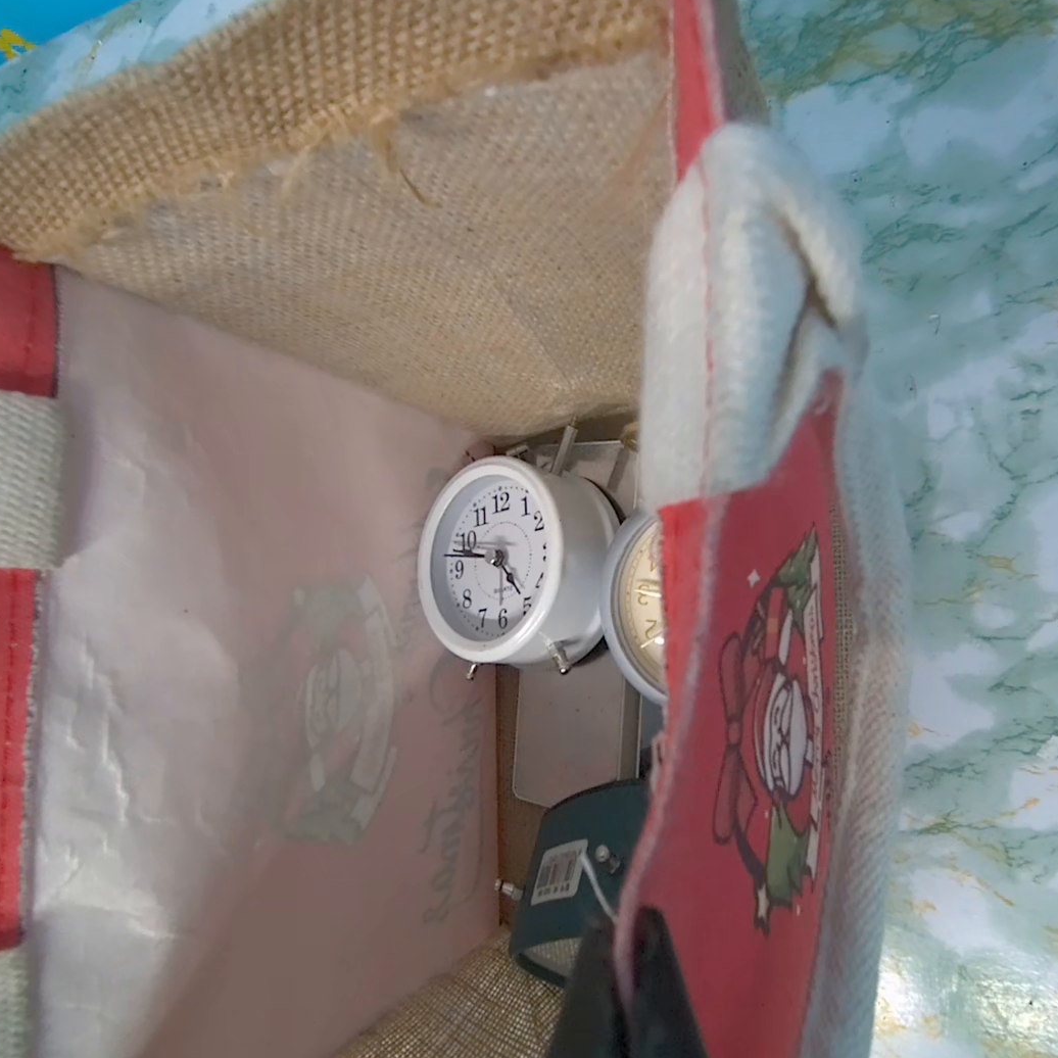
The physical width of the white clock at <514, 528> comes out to 0.080 m.
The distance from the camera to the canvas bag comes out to 0.202 m.
